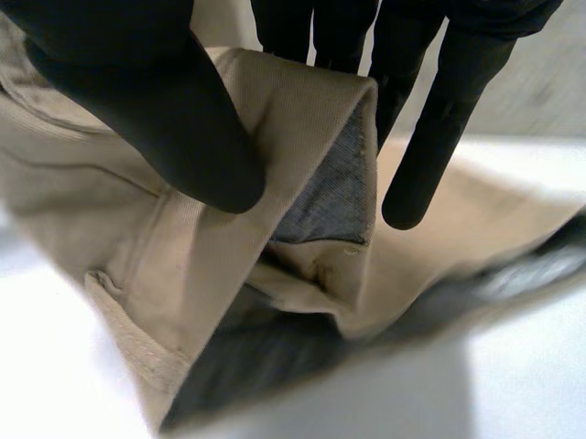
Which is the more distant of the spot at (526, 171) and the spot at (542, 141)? I think the spot at (542, 141).
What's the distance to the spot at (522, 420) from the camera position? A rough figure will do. It's 20 cm away.
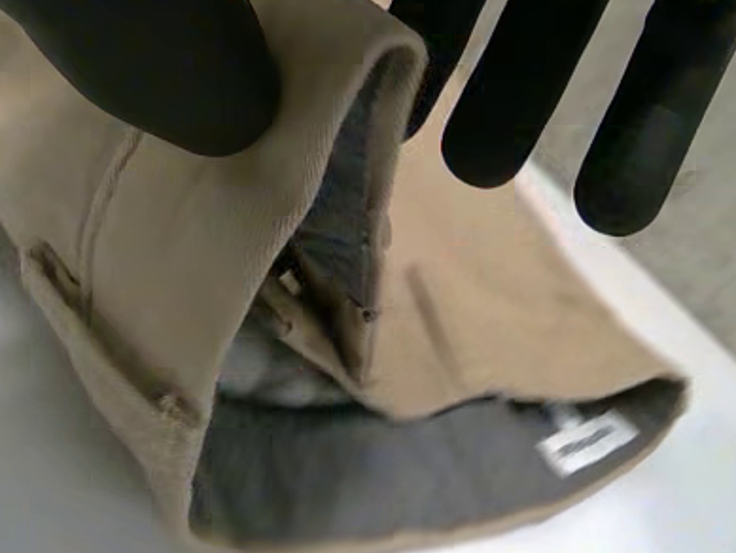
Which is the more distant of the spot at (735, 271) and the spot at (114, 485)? I think the spot at (735, 271).
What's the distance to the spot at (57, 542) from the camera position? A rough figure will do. It's 17 cm away.
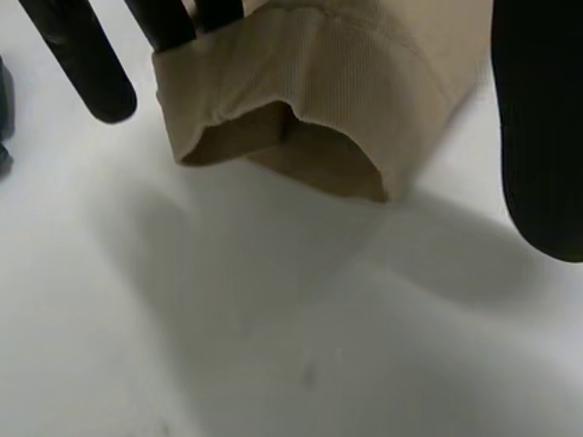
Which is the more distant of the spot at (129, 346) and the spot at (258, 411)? I think the spot at (129, 346).
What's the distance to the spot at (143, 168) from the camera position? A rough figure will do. It's 21 cm away.
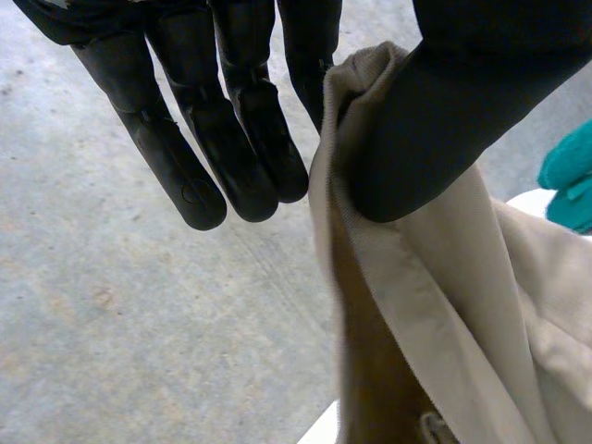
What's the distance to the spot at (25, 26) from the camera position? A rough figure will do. It's 63 cm away.
